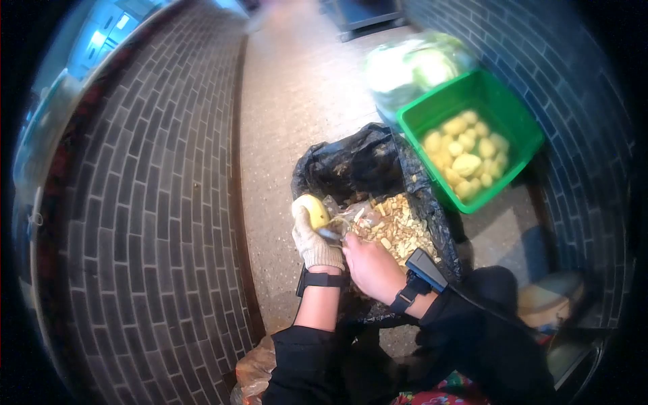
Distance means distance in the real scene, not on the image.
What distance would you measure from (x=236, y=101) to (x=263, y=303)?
1375 millimetres

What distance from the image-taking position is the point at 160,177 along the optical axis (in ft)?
1.974

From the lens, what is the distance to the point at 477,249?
0.676 m

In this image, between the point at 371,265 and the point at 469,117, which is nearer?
the point at 371,265

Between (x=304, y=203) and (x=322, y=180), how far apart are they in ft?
1.040

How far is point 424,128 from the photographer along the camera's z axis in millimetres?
722

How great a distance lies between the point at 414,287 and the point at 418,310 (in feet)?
0.129

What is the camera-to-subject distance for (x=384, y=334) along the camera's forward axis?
72.3 centimetres

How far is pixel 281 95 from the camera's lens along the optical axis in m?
1.205

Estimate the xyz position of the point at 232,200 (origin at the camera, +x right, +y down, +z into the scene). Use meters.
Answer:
(-0.479, -0.026, 0.985)

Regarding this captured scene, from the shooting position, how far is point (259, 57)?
4.802 feet

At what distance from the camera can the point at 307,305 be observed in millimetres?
314

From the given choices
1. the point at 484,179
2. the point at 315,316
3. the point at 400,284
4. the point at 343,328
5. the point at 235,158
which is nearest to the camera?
the point at 400,284

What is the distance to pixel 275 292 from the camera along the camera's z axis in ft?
2.969

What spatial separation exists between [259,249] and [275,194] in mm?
286

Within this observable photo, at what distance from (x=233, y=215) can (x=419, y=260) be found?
3.014ft

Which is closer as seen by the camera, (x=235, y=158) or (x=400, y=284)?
(x=400, y=284)

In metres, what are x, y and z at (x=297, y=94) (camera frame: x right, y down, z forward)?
(-0.181, -0.690, 1.149)

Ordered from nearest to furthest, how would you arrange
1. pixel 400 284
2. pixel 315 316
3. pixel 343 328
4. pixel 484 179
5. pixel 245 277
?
pixel 400 284 < pixel 315 316 < pixel 484 179 < pixel 343 328 < pixel 245 277

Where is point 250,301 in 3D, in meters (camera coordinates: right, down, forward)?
(-0.368, 0.463, 0.877)

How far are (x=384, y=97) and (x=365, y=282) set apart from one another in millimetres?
717

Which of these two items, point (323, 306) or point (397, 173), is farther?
point (397, 173)

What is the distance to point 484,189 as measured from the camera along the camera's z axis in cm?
60.4
